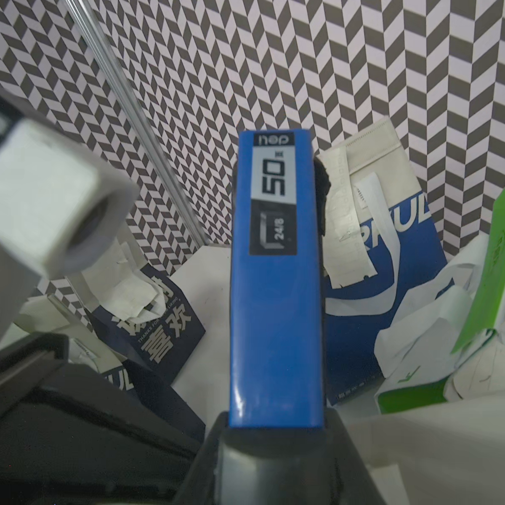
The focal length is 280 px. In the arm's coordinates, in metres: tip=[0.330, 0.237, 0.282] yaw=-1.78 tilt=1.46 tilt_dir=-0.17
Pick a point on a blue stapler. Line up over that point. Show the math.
Blue stapler: at (275, 283)
Spot straight below the gripper: (271, 424)
Error right in the picture ~ 0.014 m
Error up in the picture ~ 0.009 m
Picture right, in the arm's axes = (cos(yaw), sin(yaw)) = (cos(-1.78), sin(-1.78)) = (-0.208, -0.978)
Picture up, in the arm's axes = (-sin(yaw), cos(yaw)) = (0.978, -0.208)
Move = error right * picture right + error up * picture up = 0.014 * (-0.208, -0.978) + 0.009 * (0.978, -0.208) = (0.006, -0.016) m
New position = tip + move = (0.330, 0.237) + (0.006, -0.016) = (0.336, 0.221) m
Distance to move = sqrt(0.006**2 + (-0.016)**2) = 0.017 m
Lined up before the move (within 0.02 m)? 0.017 < 0.02, so yes
